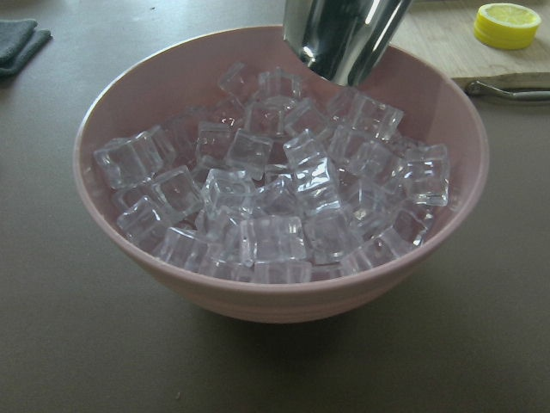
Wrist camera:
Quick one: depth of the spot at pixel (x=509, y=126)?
0.346m
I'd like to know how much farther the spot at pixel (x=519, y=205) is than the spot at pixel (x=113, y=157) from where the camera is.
0.088m
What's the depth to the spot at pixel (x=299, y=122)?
0.252m
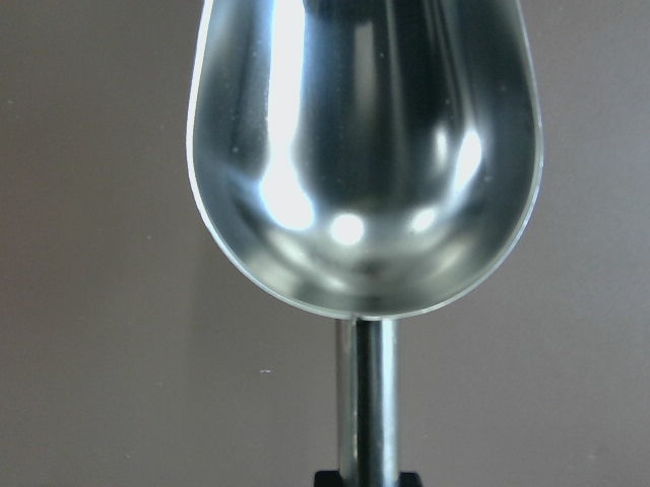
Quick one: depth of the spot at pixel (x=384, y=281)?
0.137m
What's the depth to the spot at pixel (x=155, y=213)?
0.241m
